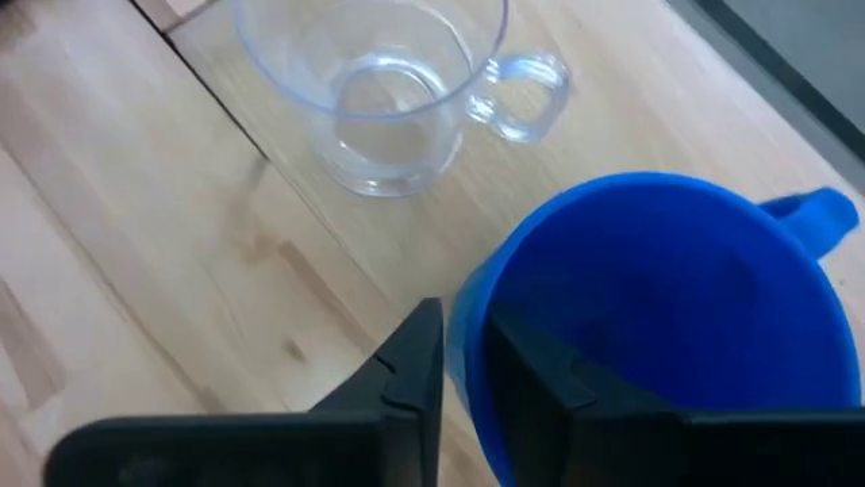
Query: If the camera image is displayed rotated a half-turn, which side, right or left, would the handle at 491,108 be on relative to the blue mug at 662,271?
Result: Right.
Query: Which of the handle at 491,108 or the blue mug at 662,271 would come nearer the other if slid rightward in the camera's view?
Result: The handle.
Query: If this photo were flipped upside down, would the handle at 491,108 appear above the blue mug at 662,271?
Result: No.
